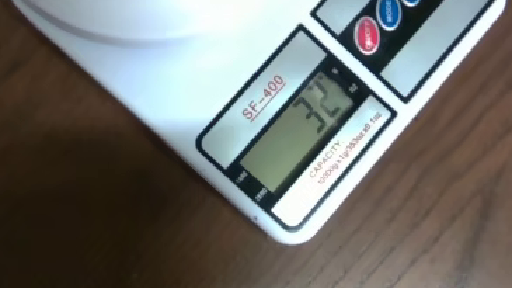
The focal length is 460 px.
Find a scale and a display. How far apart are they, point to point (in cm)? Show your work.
Scale: pixel (277, 48), depth ~ 18.8 cm
Display: pixel (312, 118), depth ~ 18.7 cm
Offset in the image plane ~ 3.2 cm
Depth offset = 18.8 - 18.7 = 0.1 cm
Straight-line distance = sqrt(offset in the image plane**2 + depth offset**2) = sqrt(3.2**2 + 0.1**2) = 3.2 cm
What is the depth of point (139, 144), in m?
0.204
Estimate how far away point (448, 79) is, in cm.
20.8
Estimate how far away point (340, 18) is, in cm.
19.0
